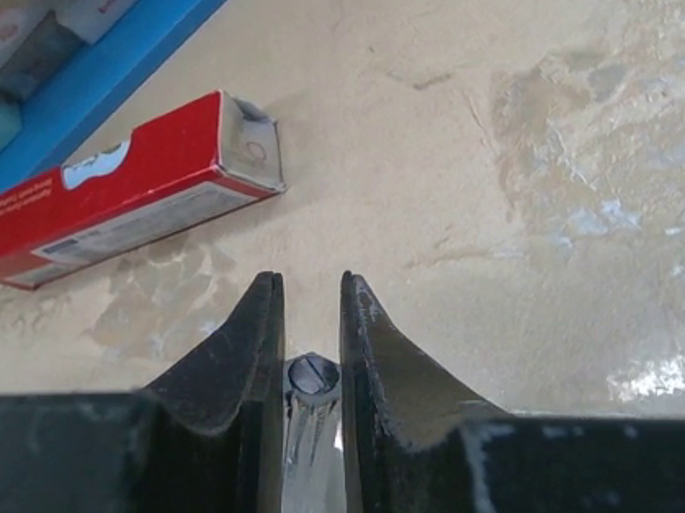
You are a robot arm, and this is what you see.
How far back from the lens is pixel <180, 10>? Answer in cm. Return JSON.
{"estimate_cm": 36.5}

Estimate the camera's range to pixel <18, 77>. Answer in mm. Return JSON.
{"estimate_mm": 412}

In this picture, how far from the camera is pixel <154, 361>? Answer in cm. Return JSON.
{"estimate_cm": 30.6}

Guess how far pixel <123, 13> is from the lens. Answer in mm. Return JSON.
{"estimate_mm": 394}

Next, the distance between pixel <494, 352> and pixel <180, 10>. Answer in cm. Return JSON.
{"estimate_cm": 27.0}

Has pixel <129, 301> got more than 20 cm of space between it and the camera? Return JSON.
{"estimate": true}

